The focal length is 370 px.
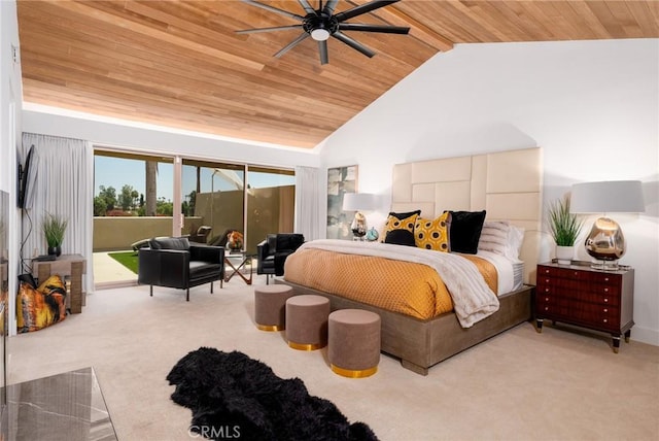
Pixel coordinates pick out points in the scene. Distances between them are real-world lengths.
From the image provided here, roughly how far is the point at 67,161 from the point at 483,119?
5370 mm

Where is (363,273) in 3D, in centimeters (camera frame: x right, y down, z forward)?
(29, 45, 316)

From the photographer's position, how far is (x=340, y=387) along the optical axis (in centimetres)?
242

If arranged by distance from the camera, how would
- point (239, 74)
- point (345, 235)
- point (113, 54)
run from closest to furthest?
point (113, 54), point (239, 74), point (345, 235)

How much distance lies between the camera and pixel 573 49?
3.87 metres

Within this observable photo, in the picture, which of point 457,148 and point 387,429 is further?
point 457,148

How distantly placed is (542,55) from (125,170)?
5.82m

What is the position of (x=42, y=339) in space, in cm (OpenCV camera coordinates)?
(-248, 103, 320)

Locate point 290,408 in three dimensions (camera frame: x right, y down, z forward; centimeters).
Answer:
(-22, 106, 209)

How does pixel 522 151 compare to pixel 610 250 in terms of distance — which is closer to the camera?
pixel 610 250

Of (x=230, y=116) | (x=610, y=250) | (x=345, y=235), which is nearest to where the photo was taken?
(x=610, y=250)

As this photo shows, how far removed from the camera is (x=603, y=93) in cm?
366

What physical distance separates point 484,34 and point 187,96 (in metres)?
3.80

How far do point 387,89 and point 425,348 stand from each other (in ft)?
14.7

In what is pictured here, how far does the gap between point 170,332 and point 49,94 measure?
3365 millimetres

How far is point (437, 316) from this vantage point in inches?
107

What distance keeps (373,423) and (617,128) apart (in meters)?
3.58

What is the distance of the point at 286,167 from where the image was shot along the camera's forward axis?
6.97m

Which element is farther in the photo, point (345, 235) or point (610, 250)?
point (345, 235)

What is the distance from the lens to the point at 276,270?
526 centimetres

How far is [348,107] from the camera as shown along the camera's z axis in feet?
20.4

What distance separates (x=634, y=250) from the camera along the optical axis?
11.3 feet

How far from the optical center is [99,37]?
368cm
